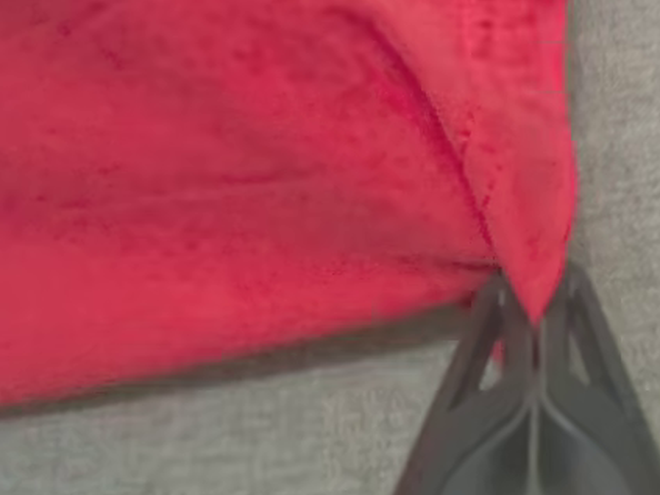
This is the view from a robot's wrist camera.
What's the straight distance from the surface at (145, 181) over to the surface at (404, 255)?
The straight-line distance between the surface at (145, 181) and the surface at (404, 255) is 4.8 cm.

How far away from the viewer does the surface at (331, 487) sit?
From the lens, the surface at (331, 487) is about 11.2 cm away.

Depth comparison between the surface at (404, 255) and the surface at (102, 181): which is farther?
Comparing the surface at (404, 255) with the surface at (102, 181), the object at greater depth is the surface at (102, 181).

